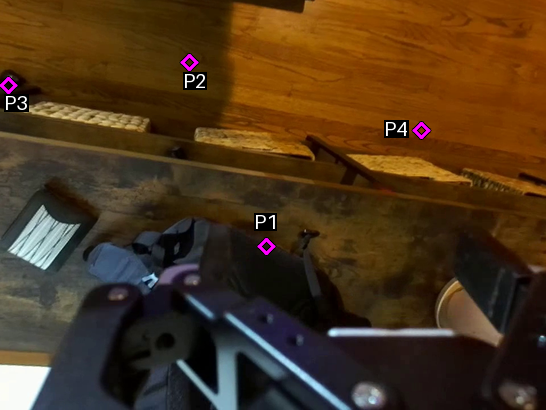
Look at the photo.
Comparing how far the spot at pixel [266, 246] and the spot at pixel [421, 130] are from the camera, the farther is the spot at pixel [421, 130].
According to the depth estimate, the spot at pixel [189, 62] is 1313 millimetres from the camera.
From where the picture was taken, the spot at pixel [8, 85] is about 1193 millimetres away.
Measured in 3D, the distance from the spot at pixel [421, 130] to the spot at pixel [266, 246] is 1108 millimetres.
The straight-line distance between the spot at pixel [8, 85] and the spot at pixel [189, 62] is 525 millimetres.
